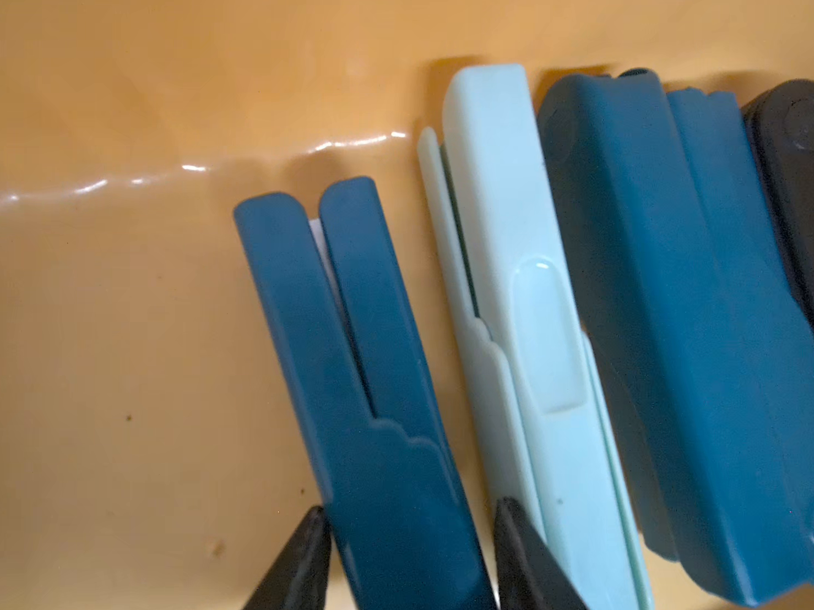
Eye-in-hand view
Compared with the jaws, is the storage box at 54,370 on the left or the right?
A) right
B) left
B) left
I want to know how far the storage box at 54,370 is from the camera.
A) 9.4 centimeters
B) 4.8 centimeters
A) 9.4 centimeters
